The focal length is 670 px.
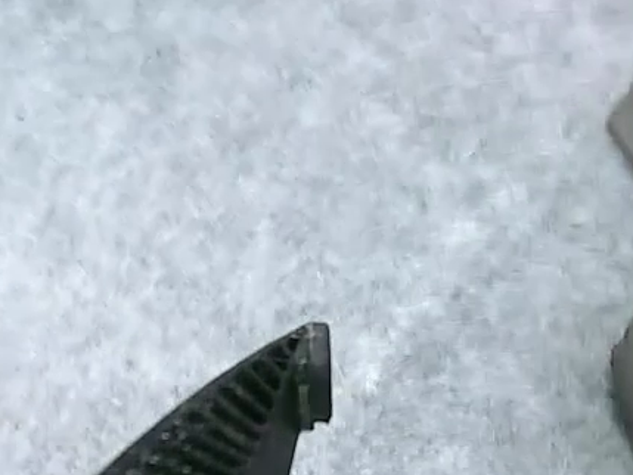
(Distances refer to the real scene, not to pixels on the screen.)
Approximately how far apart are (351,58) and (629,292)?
12.7 centimetres

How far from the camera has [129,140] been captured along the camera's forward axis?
257 millimetres

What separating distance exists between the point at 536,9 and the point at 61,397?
22.2 cm

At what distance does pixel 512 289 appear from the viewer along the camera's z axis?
22.8cm

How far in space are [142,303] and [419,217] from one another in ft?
0.348

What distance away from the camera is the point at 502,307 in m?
0.228

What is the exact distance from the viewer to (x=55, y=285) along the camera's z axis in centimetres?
25.7

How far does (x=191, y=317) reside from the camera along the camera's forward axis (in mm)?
247

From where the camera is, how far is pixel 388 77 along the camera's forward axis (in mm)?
242

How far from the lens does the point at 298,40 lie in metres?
0.249

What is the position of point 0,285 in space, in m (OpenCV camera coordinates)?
(-0.118, 0.018, 0.261)

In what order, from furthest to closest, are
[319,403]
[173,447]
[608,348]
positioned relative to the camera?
[608,348] → [319,403] → [173,447]

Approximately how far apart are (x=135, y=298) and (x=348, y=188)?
0.089 meters

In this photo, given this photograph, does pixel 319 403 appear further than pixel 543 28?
No

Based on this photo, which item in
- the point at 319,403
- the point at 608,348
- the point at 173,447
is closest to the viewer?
the point at 173,447

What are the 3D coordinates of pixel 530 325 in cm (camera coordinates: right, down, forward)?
(7.3, 3.0, 22.7)

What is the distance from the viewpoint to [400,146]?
23.9 centimetres

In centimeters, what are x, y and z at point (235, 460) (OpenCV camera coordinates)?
(-1.1, 3.1, 9.5)

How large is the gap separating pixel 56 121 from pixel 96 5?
0.048 meters

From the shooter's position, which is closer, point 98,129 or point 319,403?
point 319,403

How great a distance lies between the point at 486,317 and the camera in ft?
0.751

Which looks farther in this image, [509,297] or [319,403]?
[509,297]

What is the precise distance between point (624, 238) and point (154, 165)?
170 mm
